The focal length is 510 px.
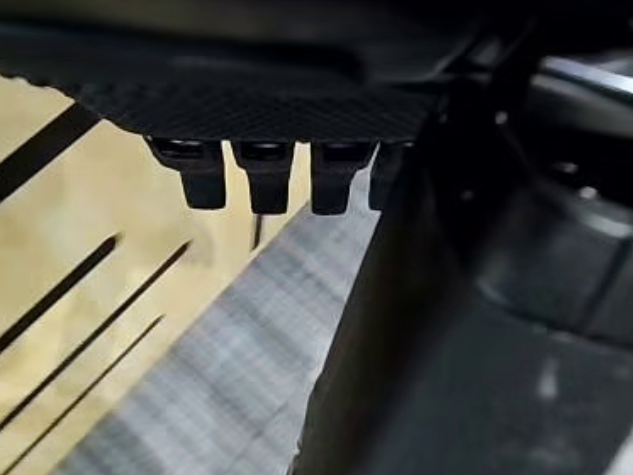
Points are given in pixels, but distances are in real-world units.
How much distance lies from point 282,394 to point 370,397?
1.849 feet

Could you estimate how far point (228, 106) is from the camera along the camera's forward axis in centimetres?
7.7

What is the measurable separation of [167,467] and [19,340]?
0.378 meters

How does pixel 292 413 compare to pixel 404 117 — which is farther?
pixel 292 413

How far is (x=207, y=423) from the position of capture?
578 millimetres

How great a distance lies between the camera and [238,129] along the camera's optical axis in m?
0.086

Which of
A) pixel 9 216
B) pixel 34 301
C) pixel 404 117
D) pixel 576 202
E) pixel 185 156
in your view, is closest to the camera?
pixel 576 202

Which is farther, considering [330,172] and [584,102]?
[330,172]

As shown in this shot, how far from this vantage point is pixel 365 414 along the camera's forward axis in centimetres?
6.5

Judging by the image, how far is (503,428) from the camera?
0.190ft

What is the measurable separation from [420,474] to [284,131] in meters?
0.055

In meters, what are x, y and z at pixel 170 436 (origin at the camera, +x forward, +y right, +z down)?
(0.568, -0.164, 0.226)

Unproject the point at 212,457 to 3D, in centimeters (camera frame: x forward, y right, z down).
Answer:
(56.7, -11.6, 24.8)

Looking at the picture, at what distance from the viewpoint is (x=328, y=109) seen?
0.075 meters

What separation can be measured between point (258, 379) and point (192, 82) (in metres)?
0.572

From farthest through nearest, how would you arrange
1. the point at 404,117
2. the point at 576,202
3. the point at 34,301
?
the point at 34,301 > the point at 404,117 > the point at 576,202

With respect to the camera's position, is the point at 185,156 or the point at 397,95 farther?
the point at 185,156

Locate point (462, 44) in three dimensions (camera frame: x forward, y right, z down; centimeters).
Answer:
(5.4, 1.5, -1.9)

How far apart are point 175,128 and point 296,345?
0.557m

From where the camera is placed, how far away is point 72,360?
32.3 centimetres

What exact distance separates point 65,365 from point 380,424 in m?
0.309

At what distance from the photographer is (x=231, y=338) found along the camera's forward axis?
0.614m

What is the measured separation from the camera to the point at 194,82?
64mm
